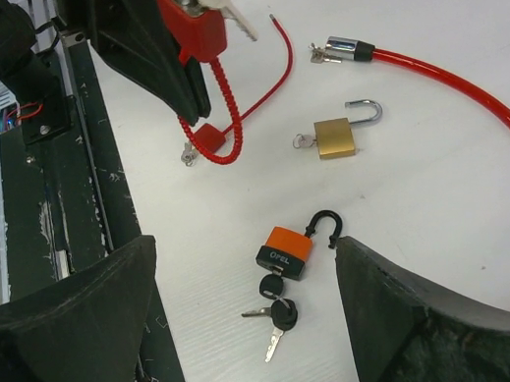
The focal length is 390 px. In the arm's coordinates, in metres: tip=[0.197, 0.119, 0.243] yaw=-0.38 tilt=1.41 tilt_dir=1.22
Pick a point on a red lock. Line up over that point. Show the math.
Red lock: pixel (197, 27)
Going straight down, the gripper lands at: (296, 349)
Gap right in the image ≈ -0.012 m
Gap up in the image ≈ 0.080 m
Image right, in the arm's axes = (cos(yaw), sin(yaw)) = (cos(-0.38), sin(-0.38)) = (0.929, -0.371)
Image up, in the arm's axes = (-sin(yaw), cos(yaw)) = (0.371, 0.929)
Move = gap right × image right + gap up × image up = -0.012 × (0.929, -0.371) + 0.080 × (0.371, 0.929) = (0.019, 0.079) m
New position = tip + move = (0.197, 0.119) + (0.019, 0.079) = (0.216, 0.198) m
Length of the move = √(0.019² + 0.079²) = 0.081 m
Lined up before moving (within 0.02 m)? 0.081 ≥ 0.02, so no
